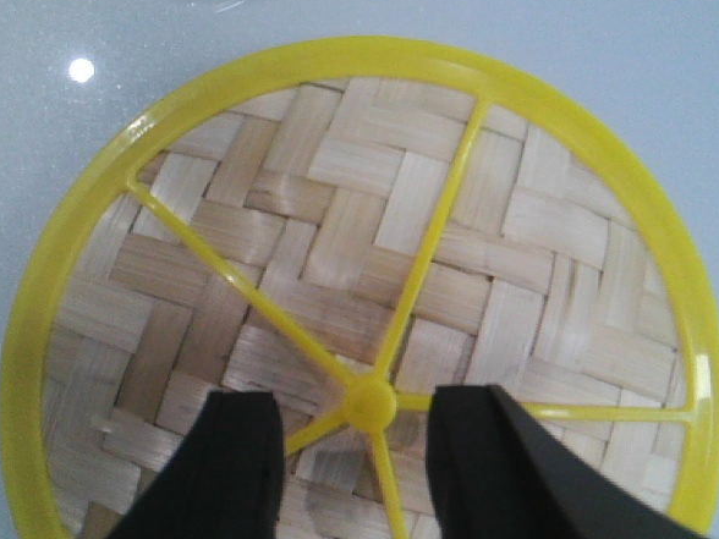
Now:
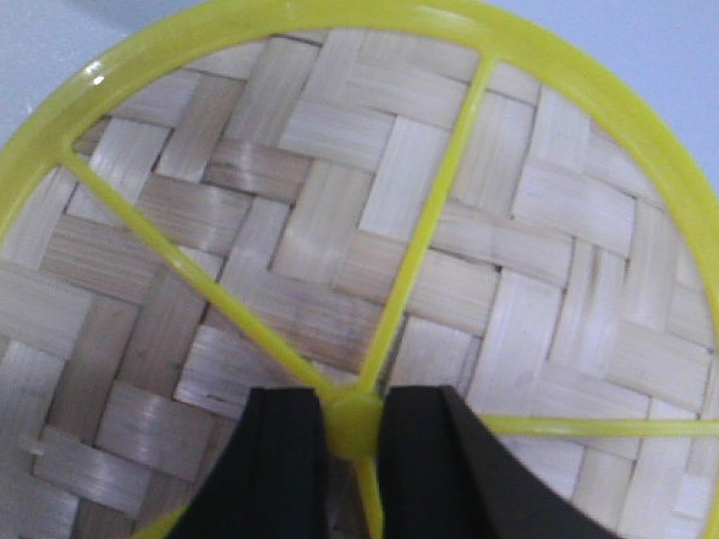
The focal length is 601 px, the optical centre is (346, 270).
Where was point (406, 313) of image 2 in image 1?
[413, 315]
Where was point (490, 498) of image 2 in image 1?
on the gripper
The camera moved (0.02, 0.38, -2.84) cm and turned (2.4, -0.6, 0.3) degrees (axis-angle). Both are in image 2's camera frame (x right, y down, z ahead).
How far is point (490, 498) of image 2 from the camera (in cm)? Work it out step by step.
Same point in image 1: it moves with the camera, so can't triangulate
Depth by eye: about 7.9 cm
